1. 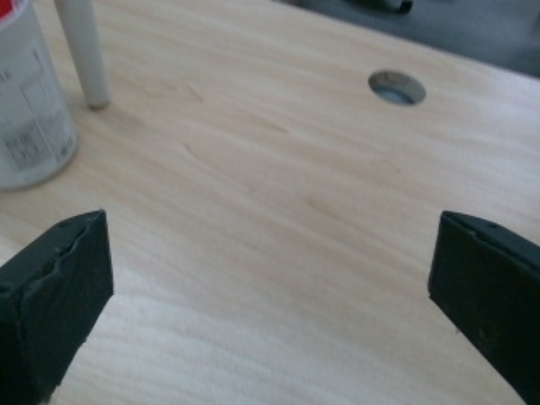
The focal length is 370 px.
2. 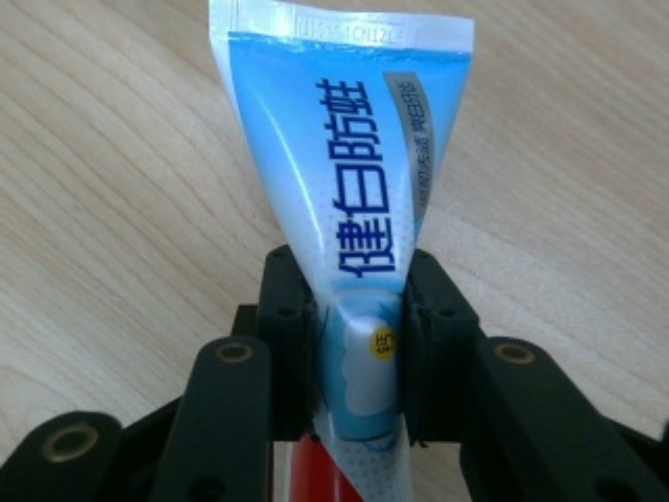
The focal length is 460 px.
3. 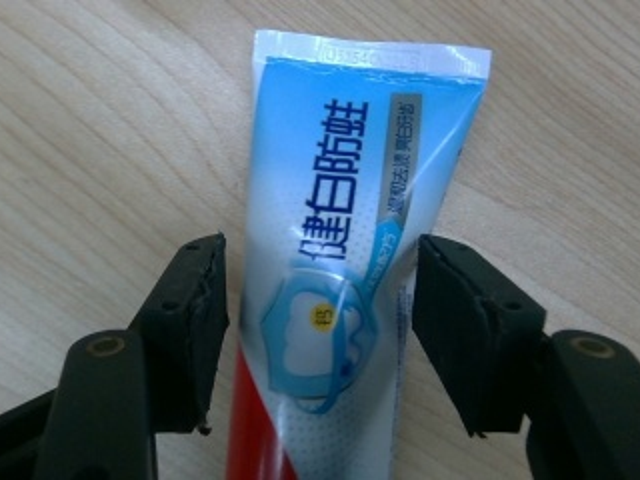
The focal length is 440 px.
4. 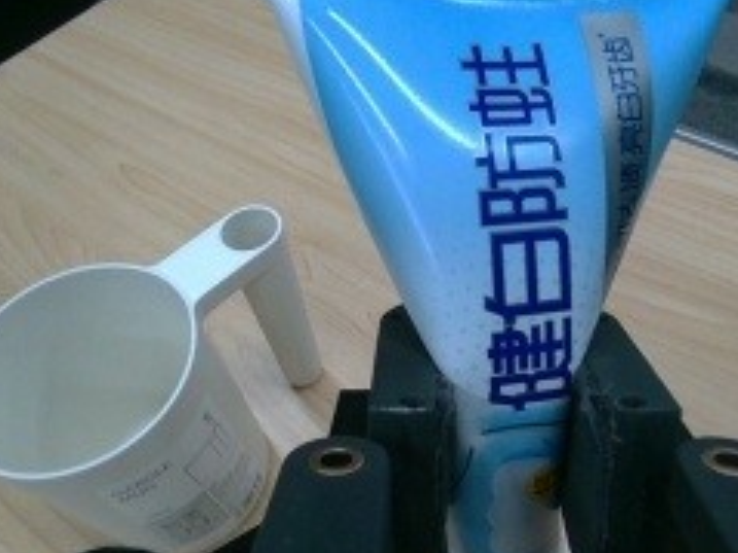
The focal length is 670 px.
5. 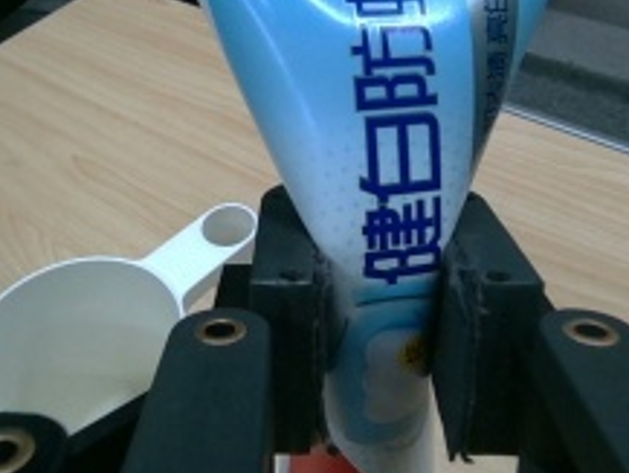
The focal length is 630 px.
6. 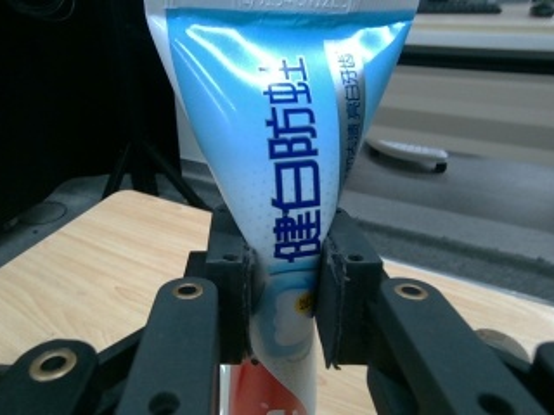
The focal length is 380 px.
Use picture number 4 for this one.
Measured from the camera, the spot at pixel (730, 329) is 29 centimetres away.
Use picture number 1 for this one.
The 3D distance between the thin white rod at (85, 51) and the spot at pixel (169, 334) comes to 18 centimetres.
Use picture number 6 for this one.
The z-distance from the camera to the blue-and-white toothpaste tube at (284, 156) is 8 centimetres.
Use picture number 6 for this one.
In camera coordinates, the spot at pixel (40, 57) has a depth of 129 centimetres.
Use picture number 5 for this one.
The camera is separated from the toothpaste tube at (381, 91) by 8 centimetres.
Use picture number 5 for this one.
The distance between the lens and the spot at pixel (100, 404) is 27 centimetres.
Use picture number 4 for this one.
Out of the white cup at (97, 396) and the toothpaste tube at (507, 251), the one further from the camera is the white cup.
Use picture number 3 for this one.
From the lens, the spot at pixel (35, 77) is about 11 centimetres away.
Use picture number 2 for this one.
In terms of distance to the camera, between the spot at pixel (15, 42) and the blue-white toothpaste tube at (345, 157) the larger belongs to the spot at pixel (15, 42).
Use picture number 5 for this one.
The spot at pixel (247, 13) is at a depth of 8 centimetres.
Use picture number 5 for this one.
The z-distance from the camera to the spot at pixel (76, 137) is 42 centimetres.
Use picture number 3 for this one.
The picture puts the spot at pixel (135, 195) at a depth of 12 centimetres.
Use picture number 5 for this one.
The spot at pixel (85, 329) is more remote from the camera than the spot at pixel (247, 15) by 17 centimetres.
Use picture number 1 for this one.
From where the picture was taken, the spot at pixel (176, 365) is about 17 centimetres away.
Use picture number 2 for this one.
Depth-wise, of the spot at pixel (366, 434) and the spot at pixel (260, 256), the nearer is the spot at pixel (366, 434).
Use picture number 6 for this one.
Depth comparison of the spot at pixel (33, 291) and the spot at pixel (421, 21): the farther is the spot at pixel (421, 21).
